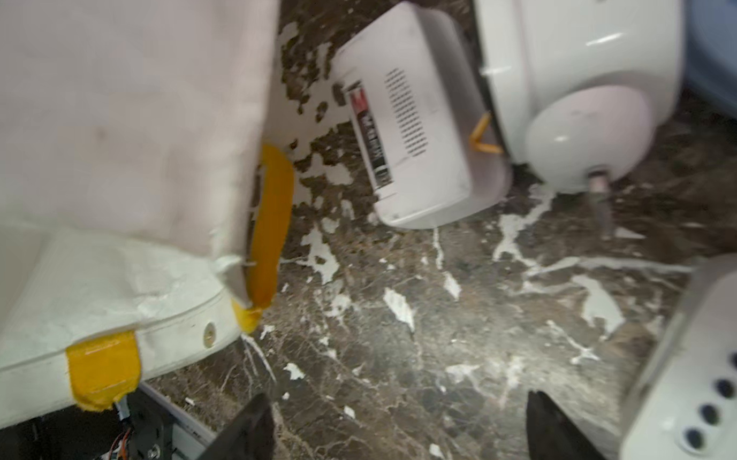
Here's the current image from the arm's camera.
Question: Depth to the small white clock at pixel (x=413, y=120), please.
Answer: Close to 163 millimeters.

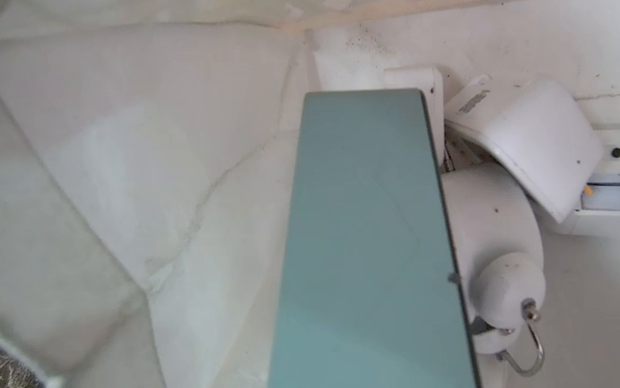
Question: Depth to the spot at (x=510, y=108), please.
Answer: Close to 157 millimeters.

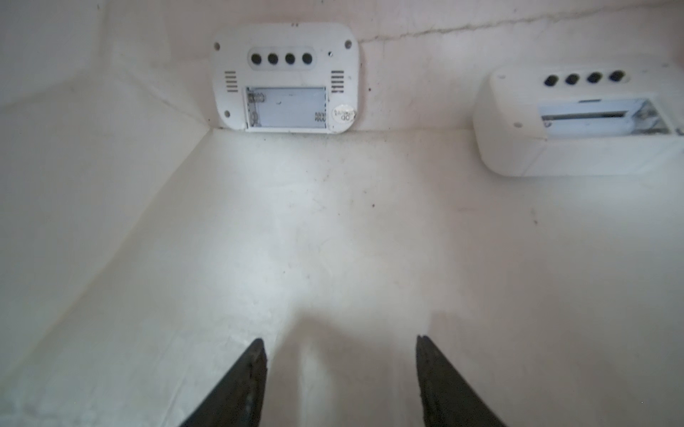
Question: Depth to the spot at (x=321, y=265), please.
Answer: Close to 129 millimeters.

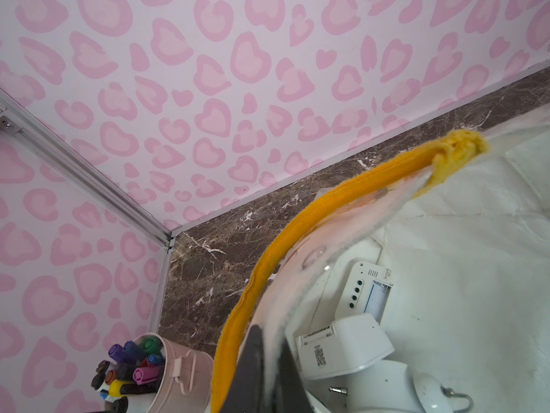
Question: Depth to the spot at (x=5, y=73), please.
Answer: Close to 356 millimeters.

